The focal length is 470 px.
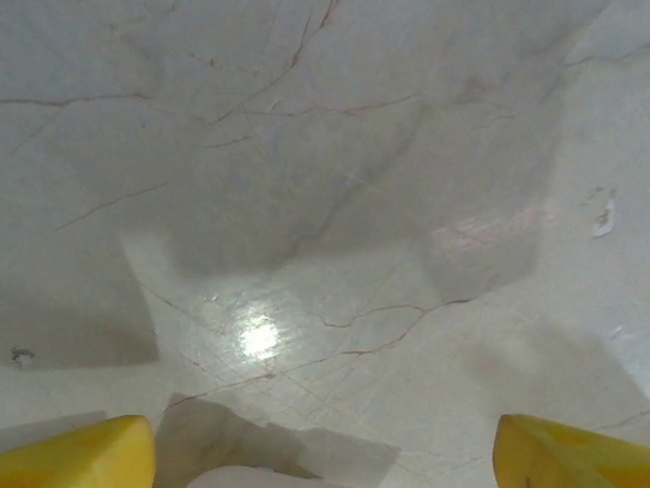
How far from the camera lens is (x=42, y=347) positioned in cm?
10.0

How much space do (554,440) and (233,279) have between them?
0.07 meters

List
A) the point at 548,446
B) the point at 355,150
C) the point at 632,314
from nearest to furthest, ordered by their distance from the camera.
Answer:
the point at 548,446, the point at 355,150, the point at 632,314

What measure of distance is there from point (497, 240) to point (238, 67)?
2.68 inches

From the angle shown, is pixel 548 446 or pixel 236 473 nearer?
pixel 548 446

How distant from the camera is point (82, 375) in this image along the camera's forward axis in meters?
0.10

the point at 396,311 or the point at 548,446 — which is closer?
the point at 548,446

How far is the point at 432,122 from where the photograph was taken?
0.318ft

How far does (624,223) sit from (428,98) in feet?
0.20

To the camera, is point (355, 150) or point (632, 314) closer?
point (355, 150)

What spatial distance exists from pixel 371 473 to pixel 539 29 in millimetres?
116

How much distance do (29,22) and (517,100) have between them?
0.300 ft

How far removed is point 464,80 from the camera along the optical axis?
95mm

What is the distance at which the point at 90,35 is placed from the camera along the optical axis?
81 mm

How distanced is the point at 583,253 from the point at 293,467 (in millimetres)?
93

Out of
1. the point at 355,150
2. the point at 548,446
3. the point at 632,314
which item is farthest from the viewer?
the point at 632,314

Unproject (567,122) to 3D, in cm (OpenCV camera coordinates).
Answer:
(5.2, -2.6, 10.2)

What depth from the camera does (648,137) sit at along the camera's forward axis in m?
0.11

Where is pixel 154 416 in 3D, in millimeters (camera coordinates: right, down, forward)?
(-41, 42, 111)

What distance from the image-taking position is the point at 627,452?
7.1 centimetres

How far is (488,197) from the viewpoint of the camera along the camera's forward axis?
105mm

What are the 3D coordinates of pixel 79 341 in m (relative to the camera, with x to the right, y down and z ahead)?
(-0.053, 0.021, 0.100)

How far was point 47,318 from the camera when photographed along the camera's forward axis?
9.7 cm
